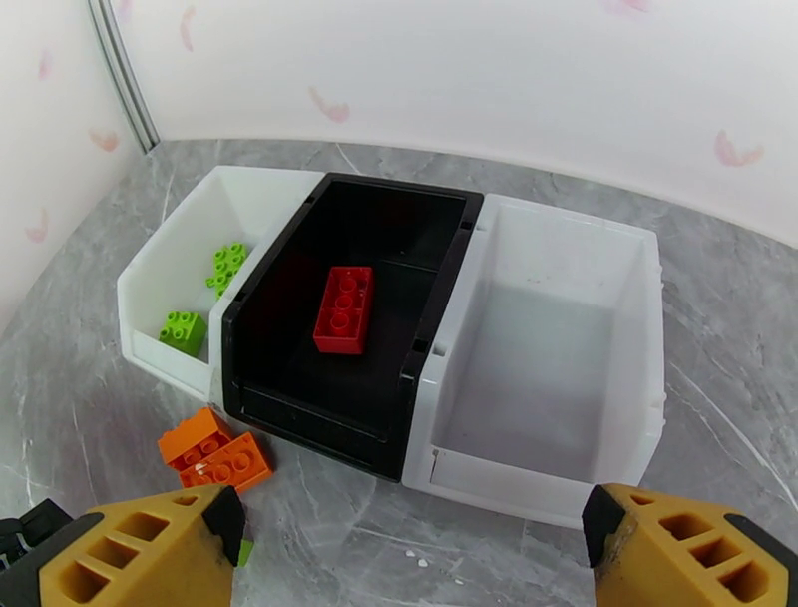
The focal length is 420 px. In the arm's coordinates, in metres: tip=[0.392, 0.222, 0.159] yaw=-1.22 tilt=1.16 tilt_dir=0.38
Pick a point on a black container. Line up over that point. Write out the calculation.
Black container: pixel (350, 390)
Spot straight below the gripper: (436, 558)
Offset right in the image ≈ -0.054 m
Offset up in the image ≈ 0.111 m
Image right, in the arm's axes = (cos(yaw), sin(yaw)) = (cos(-1.22), sin(-1.22)) = (0.344, -0.939)
Image up, in the arm's axes = (-sin(yaw), cos(yaw)) = (0.939, 0.344)
Move = offset right × image right + offset up × image up = -0.054 × (0.344, -0.939) + 0.111 × (0.939, 0.344) = (0.086, 0.089) m
New position = tip + move = (0.392, 0.222) + (0.086, 0.089) = (0.478, 0.311) m
Distance to move = √(0.086² + 0.089²) = 0.124 m
Already lined up (within 0.02 m)? 0.124 ≥ 0.02, so no
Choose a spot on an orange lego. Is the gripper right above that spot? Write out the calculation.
Orange lego: pixel (200, 434)
Spot straight below the gripper: (436, 558)
Offset right in the image ≈ -0.146 m
Offset up in the image ≈ 0.065 m
Image right, in the arm's axes = (cos(yaw), sin(yaw)) = (cos(-1.22), sin(-1.22)) = (0.344, -0.939)
Image up, in the arm's axes = (-sin(yaw), cos(yaw)) = (0.939, 0.344)
Move = offset right × image right + offset up × image up = -0.146 × (0.344, -0.939) + 0.065 × (0.939, 0.344) = (0.011, 0.159) m
New position = tip + move = (0.392, 0.222) + (0.011, 0.159) = (0.403, 0.381) m
Distance to move = √(0.011² + 0.159²) = 0.159 m
Lined up (within 0.02 m)? 0.159 ≥ 0.02, so no
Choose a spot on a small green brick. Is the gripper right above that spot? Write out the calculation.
Small green brick: pixel (184, 331)
Spot straight below the gripper: (436, 558)
Offset right in the image ≈ -0.190 m
Offset up in the image ≈ 0.152 m
Image right, in the arm's axes = (cos(yaw), sin(yaw)) = (cos(-1.22), sin(-1.22)) = (0.344, -0.939)
Image up, in the arm's axes = (-sin(yaw), cos(yaw)) = (0.939, 0.344)
Move = offset right × image right + offset up × image up = -0.190 × (0.344, -0.939) + 0.152 × (0.939, 0.344) = (0.077, 0.231) m
New position = tip + move = (0.392, 0.222) + (0.077, 0.231) = (0.469, 0.453) m
Distance to move = √(0.077² + 0.231²) = 0.243 m
Lined up (within 0.02 m)? 0.243 ≥ 0.02, so no
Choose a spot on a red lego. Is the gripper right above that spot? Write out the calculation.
Red lego: pixel (342, 325)
Spot straight below the gripper: (436, 558)
Offset right in the image ≈ -0.058 m
Offset up in the image ≈ 0.152 m
Image right, in the arm's axes = (cos(yaw), sin(yaw)) = (cos(-1.22), sin(-1.22)) = (0.344, -0.939)
Image up, in the arm's axes = (-sin(yaw), cos(yaw)) = (0.939, 0.344)
Move = offset right × image right + offset up × image up = -0.058 × (0.344, -0.939) + 0.152 × (0.939, 0.344) = (0.123, 0.107) m
New position = tip + move = (0.392, 0.222) + (0.123, 0.107) = (0.515, 0.329) m
Distance to move = √(0.123² + 0.107²) = 0.163 m
Lined up (within 0.02 m)? 0.163 ≥ 0.02, so no
